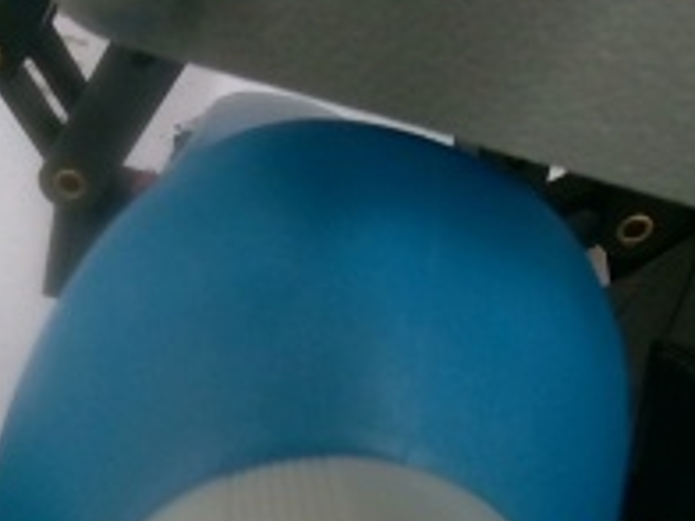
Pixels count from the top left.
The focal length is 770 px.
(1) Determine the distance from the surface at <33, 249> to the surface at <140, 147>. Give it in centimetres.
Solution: 6.8 cm
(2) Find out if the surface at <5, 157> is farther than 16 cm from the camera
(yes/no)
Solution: yes
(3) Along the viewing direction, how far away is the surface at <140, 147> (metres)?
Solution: 0.335 m
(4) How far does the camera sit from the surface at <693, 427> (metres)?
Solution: 0.091 m
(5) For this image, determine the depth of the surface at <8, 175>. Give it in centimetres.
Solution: 32.6 cm
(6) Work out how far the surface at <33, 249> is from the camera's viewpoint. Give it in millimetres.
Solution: 334 mm
